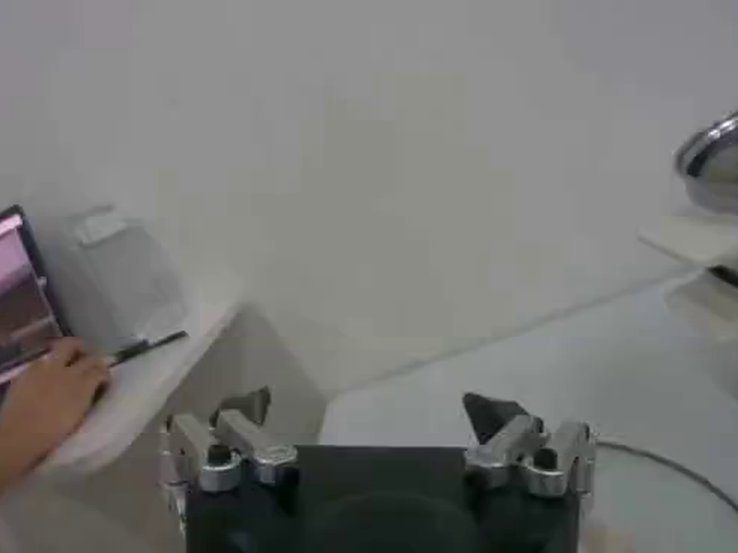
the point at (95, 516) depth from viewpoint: 85.8 centimeters
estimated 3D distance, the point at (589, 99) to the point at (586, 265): 21.0 centimeters
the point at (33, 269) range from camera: 69.4 centimeters
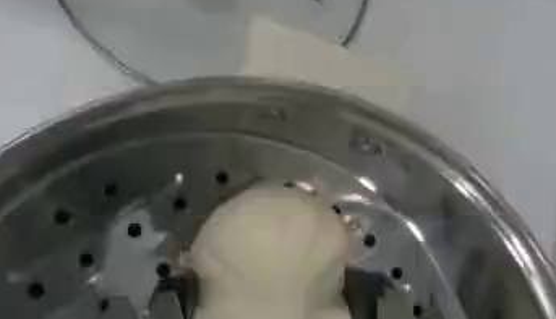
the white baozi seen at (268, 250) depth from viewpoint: 18.4 centimeters
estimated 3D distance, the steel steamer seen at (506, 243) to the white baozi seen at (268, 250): 10.5 centimeters
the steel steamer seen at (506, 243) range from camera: 22.3 centimeters
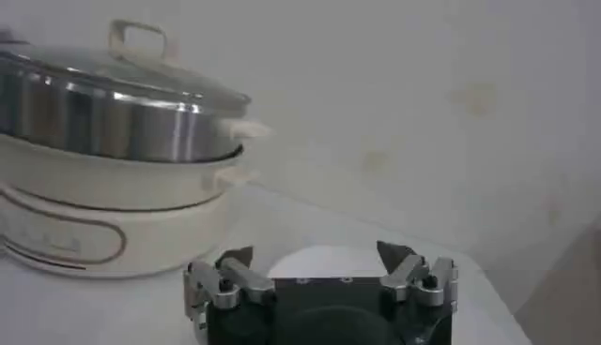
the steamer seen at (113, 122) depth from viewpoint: 28.2 centimeters
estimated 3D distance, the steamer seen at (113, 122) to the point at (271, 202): 42.0 centimeters
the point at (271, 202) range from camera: 67.4 centimeters
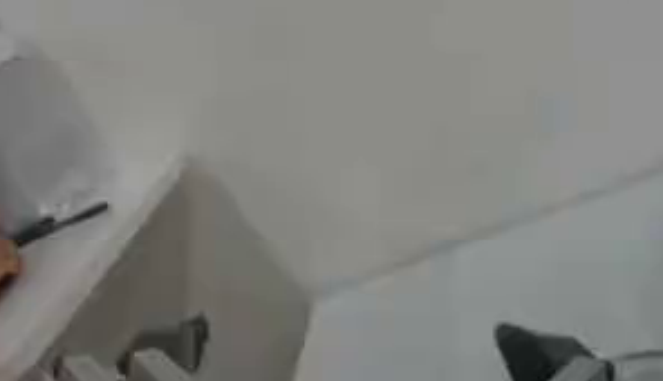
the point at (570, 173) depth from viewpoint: 71.6 centimeters
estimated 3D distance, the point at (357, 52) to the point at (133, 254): 34.0 centimeters
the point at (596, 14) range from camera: 65.3 centimeters
